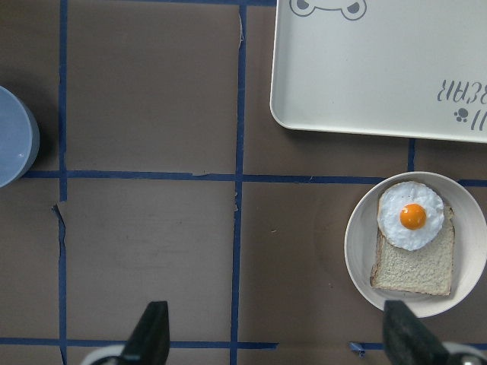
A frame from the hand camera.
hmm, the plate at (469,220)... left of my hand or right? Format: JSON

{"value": "right"}

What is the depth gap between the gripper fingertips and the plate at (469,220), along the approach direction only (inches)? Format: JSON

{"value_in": 12.5}

